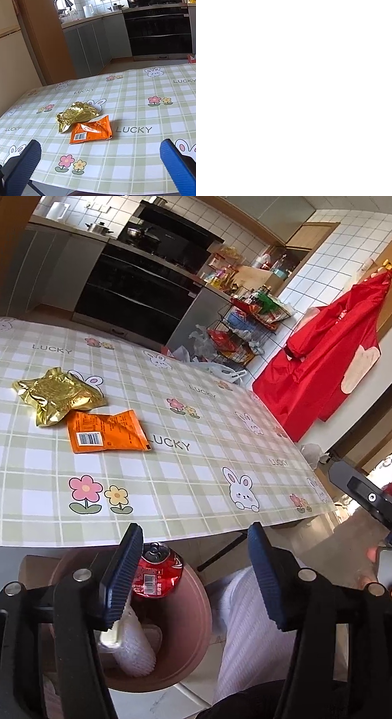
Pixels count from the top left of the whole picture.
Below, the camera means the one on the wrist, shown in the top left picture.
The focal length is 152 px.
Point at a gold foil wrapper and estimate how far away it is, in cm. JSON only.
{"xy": [76, 114], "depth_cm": 47.4}
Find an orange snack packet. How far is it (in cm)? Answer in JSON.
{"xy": [92, 130], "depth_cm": 40.7}
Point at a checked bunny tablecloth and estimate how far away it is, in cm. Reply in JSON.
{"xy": [175, 126], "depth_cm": 34.9}
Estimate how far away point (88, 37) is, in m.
1.693
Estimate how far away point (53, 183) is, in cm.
29.2
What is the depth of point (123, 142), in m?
0.356
